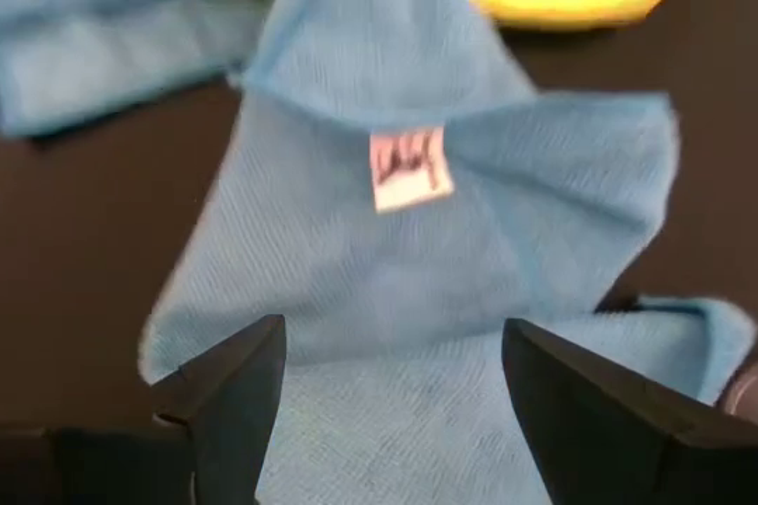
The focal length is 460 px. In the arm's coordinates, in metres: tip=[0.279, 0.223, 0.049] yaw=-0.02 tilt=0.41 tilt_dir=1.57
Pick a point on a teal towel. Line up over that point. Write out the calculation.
Teal towel: at (451, 267)
Spot straight below the gripper: (387, 315)
Error right in the image ≈ 0.023 m
Error up in the image ≈ 0.017 m
Image right, in the arm's axes = (cos(yaw), sin(yaw)) = (cos(-0.02), sin(-0.02)) = (1.000, -0.020)
Image up, in the arm's axes = (-sin(yaw), cos(yaw)) = (0.020, 1.000)
Move = error right × image right + error up × image up = 0.023 × (1.000, -0.020) + 0.017 × (0.020, 1.000) = (0.023, 0.017) m
Goal = tip + move = (0.279, 0.223) + (0.023, 0.017) = (0.302, 0.240) m
Distance to move = √(0.023² + 0.017²) = 0.029 m
Lined up already (within 0.02 m)? 0.029 ≥ 0.02, so no
